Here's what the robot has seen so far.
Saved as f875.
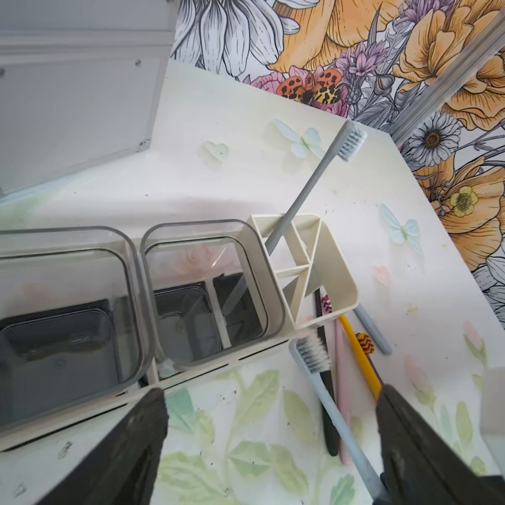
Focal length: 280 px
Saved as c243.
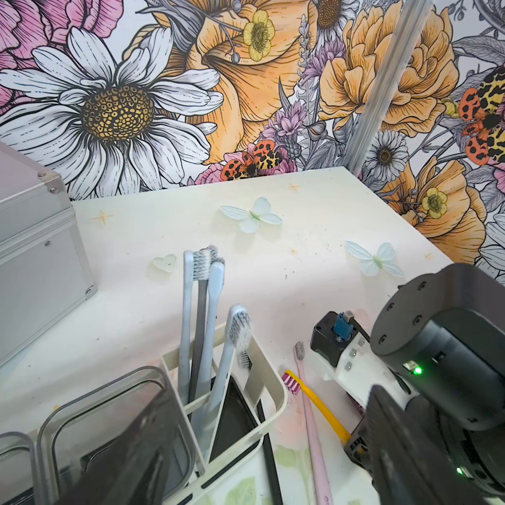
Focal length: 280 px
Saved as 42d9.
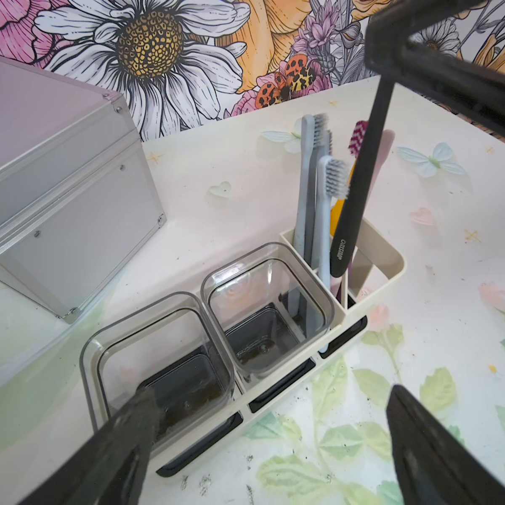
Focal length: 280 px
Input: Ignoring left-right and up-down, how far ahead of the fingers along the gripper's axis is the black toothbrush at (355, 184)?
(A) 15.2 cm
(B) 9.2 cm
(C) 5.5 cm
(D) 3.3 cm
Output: B
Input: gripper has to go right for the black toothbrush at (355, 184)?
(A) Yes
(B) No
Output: A
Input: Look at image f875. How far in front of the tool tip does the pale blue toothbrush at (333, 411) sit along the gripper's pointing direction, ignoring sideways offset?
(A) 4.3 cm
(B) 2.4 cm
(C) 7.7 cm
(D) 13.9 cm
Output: A
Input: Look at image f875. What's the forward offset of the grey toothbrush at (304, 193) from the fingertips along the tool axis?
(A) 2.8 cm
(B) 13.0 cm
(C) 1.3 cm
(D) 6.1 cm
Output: B
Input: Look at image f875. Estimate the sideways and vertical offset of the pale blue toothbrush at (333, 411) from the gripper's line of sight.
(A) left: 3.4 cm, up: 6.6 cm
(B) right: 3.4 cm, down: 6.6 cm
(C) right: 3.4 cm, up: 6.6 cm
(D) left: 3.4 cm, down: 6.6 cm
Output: B
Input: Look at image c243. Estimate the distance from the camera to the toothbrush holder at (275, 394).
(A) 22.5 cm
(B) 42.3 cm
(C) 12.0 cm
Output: A
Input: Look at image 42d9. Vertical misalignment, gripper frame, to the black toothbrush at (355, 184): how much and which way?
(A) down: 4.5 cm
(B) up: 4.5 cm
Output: B
